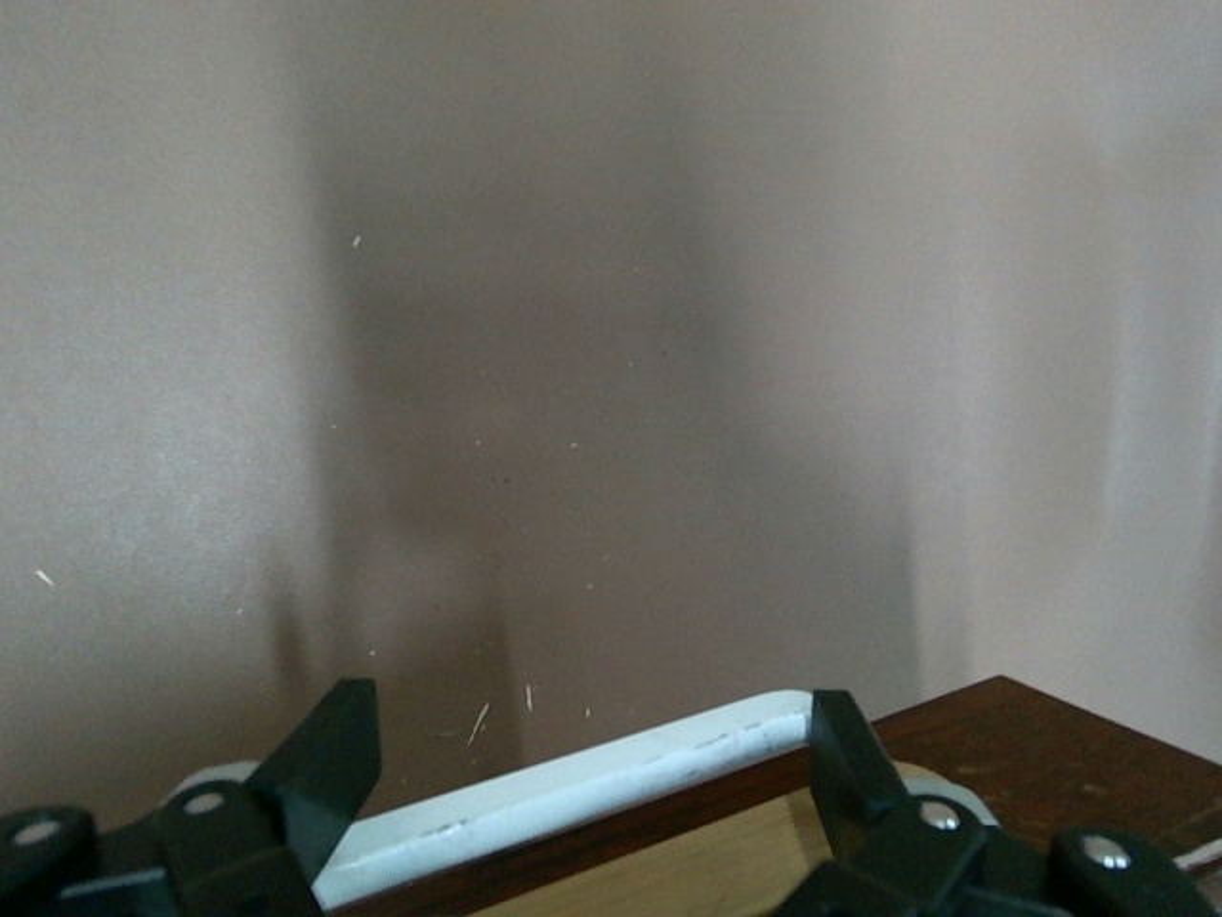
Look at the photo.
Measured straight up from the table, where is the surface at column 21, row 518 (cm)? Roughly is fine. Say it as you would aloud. Zero centimetres
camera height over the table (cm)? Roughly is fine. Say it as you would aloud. Twenty-seven centimetres
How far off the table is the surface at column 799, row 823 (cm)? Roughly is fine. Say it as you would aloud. Fifteen centimetres
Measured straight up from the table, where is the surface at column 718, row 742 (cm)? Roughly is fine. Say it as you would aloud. Fourteen centimetres
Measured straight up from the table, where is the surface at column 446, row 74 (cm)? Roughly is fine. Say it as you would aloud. Zero centimetres
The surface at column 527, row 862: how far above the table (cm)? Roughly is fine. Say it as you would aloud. Fourteen centimetres
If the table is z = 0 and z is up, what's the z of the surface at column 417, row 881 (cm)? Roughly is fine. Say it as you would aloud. Fourteen centimetres
